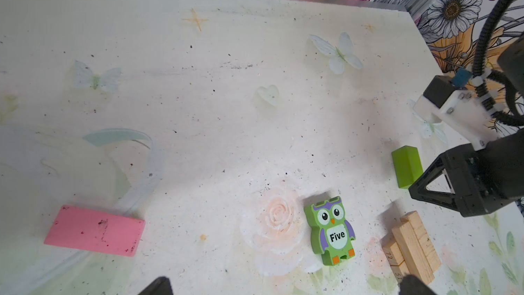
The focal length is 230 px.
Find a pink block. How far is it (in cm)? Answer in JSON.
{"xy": [86, 229], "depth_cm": 18.8}
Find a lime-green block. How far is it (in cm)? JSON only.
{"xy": [408, 166], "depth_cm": 37.5}
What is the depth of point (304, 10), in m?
0.436
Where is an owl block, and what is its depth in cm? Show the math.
Location: (334, 233)
Endpoints: (311, 238), (351, 225)
Apparent size = √((351 − 311)² + (238 − 225)²) = 42 px
Physical size ≈ 5.4 cm
Depth = focal length × physical size / apparent size = 230 × 5.4 / 42 = 29.6 cm
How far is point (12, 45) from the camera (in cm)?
22.1
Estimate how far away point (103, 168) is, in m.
0.221
